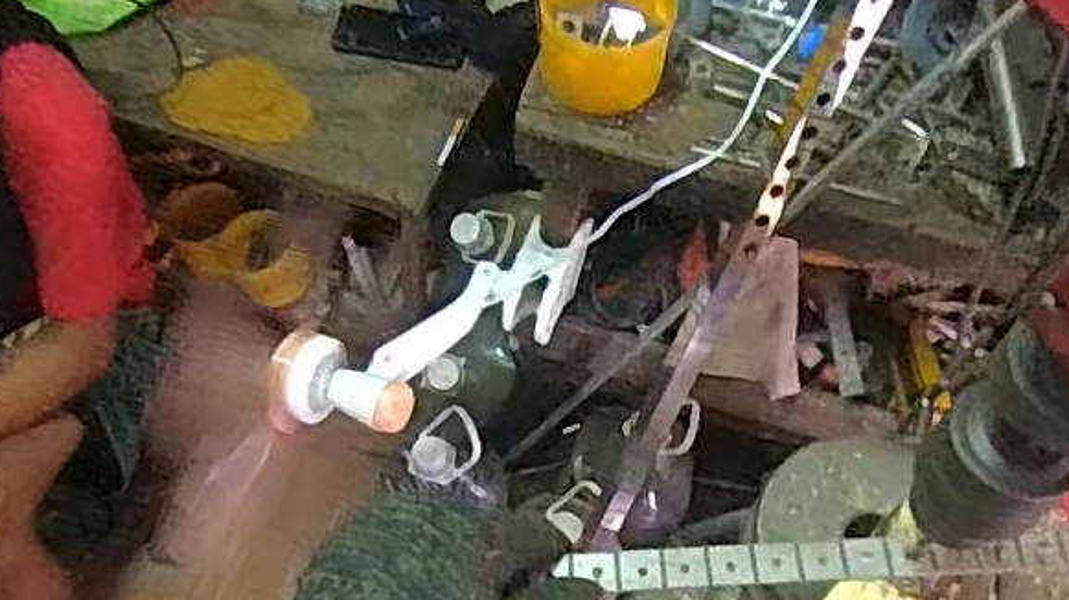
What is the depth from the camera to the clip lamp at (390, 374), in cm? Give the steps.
Edges: (273, 418), (591, 225)
Actual span across the view ≈ 37.0 cm
Span in pixels = √((591 − 273)² + (418 − 225)²) = 372 px
Focal length ≈ 1030 px
Distance = focal length × actual span ÷ span in pixels = 1030 × 37.0 ÷ 372 = 102.4 cm
